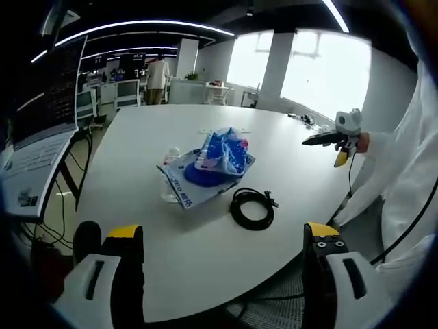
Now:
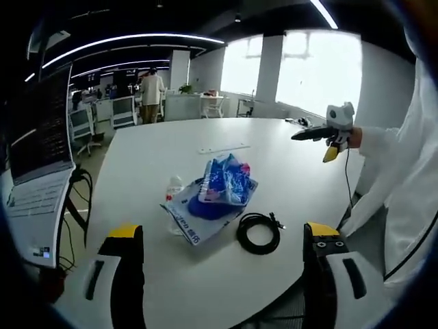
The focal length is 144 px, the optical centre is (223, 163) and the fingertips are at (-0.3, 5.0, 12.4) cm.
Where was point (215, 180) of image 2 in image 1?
[212, 151]
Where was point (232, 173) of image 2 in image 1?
[230, 147]
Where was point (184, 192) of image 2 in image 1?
[181, 159]
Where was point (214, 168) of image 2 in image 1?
[213, 141]
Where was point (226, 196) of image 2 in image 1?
[222, 163]
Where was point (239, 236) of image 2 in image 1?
[233, 210]
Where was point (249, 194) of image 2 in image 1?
[245, 167]
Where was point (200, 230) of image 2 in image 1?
[193, 195]
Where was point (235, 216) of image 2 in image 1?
[229, 186]
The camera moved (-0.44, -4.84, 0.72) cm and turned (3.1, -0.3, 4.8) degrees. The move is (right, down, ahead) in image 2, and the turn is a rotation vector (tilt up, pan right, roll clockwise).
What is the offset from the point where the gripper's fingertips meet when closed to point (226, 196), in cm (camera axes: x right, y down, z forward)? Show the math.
Match in image 1: (222, 163)
Lens distortion: small
With the camera's turn undone = (222, 163) rotated by (-3.1, 0.3, -4.8) degrees = (223, 171)
Disparity in y = 171 - 196 = -25 px
Pixels from centre = 171 - 163 = 8 px
Depth = (focal length * move down - pixels from centre * move ahead) / disparity = (144 * (-4.84) - 8 * 0.72) / (-25) = (-696.96 - 5.76) / (-25) = -702.72 / (-25) = 28.1 cm
Right of the camera = (x - centre x) * depth / focal length = (226 - 223) * 28.1 / 144 = 0.6 cm
Down from the camera = (y - centre y) * depth / focal length = (196 - 163) * 28.1 / 144 = 6.4 cm
Offset = (right, down, depth) - fingertips = (0.6, 6.4, 28.1) - (-0.3, 5.0, 12.4) = (0.9, 1.4, 15.7) cm
Would closing now pinch that exact spot? no
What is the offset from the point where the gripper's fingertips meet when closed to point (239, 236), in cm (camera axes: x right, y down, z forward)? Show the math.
Match in image 1: (233, 210)
Lens distortion: too large to triangulate
Depth by eye ≈ 29.3 cm
Right of the camera ≈ 3.7 cm
Down from the camera ≈ 16.5 cm
Offset = (right, down, depth) - fingertips = (3.7, 16.5, 29.3) - (-0.3, 5.0, 12.4) = (4.0, 11.5, 16.9) cm
Would closing now pinch that exact spot? no
